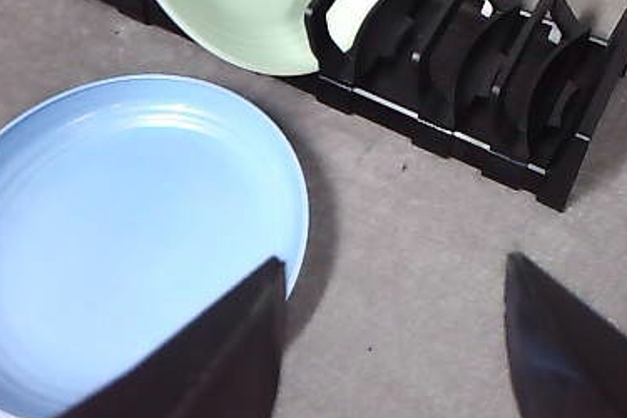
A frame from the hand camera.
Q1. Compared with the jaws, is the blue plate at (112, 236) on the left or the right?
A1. left

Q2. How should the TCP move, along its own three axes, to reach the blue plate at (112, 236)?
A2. 15.4 cm left, 14.9 cm down and 25.7 cm forward

